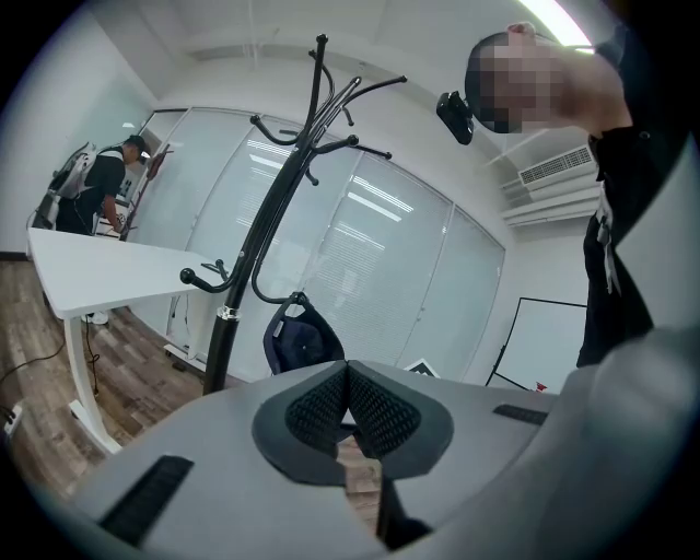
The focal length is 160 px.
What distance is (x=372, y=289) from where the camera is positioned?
1.339 metres

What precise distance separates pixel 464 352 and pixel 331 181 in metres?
2.196

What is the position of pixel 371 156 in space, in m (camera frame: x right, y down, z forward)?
(0.217, -1.119, 1.304)

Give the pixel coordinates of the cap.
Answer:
[303, 340]

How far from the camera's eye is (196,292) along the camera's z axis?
0.961 meters

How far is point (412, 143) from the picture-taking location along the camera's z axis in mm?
1335

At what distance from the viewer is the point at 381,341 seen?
1367 mm

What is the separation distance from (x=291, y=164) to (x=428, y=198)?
1.524 m

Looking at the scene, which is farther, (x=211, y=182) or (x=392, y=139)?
(x=392, y=139)

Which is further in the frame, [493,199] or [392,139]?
[493,199]

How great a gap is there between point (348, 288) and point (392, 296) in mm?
384

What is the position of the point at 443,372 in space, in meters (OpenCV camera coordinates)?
(1.032, 1.007, 1.495)

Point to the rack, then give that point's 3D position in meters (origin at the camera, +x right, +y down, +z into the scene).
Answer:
(264,220), at (-0.156, -0.110, 0.282)

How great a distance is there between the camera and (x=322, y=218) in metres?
1.254

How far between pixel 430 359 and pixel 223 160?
8.819 feet

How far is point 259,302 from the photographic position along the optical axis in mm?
1170

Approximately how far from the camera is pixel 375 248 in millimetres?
1334

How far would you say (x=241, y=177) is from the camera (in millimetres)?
1109

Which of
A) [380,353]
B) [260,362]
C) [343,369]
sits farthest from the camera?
[380,353]
